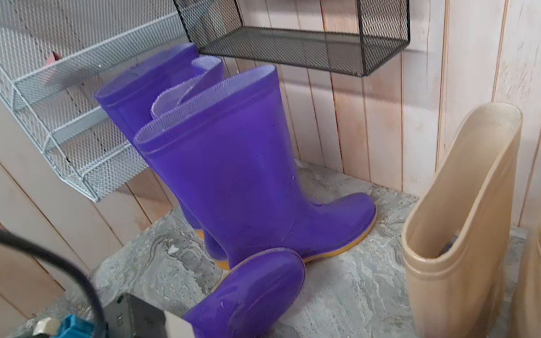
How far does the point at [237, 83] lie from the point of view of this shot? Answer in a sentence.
Its depth is about 43.6 centimeters.

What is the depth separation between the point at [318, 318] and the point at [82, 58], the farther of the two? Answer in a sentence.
The point at [82, 58] is farther by 8.3 centimeters.

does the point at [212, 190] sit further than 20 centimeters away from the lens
Yes.

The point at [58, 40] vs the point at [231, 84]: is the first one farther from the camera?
Yes.

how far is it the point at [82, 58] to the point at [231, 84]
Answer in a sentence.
I get 24.6 centimeters.

